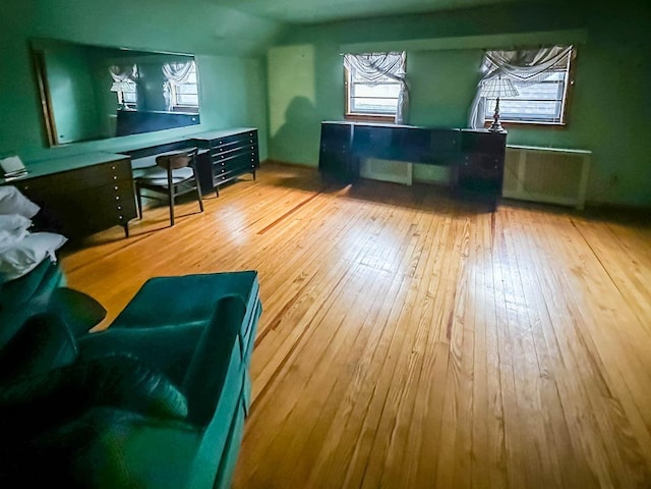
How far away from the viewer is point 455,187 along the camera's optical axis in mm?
5164

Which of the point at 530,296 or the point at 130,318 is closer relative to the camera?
the point at 130,318

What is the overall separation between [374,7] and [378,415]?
4616 millimetres

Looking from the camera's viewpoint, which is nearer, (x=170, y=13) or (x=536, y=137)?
(x=170, y=13)

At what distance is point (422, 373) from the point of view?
2.08 m

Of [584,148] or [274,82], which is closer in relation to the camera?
[584,148]

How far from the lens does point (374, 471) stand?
1557 millimetres

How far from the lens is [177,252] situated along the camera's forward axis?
11.6ft

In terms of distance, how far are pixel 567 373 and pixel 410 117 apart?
13.9 feet

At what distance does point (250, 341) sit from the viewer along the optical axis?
1.90m

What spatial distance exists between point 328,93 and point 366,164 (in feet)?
4.13

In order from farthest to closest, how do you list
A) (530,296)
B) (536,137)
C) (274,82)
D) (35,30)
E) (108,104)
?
(274,82), (536,137), (108,104), (35,30), (530,296)

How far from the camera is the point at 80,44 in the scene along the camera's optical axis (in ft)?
12.2

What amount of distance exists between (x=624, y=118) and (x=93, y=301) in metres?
5.27

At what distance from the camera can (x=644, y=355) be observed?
7.19 ft

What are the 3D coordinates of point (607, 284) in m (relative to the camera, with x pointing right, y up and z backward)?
(2.05, -0.29, -2.95)

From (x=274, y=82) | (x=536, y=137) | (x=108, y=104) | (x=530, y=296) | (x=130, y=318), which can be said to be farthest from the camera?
(x=274, y=82)

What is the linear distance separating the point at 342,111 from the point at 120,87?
304 cm

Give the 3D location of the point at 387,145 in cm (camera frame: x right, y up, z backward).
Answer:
(82, 132, -538)

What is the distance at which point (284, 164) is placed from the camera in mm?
6809

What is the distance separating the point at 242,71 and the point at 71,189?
3596mm

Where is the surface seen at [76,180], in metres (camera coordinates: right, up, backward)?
(-2.05, 0.53, -3.35)

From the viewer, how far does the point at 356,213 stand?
179 inches
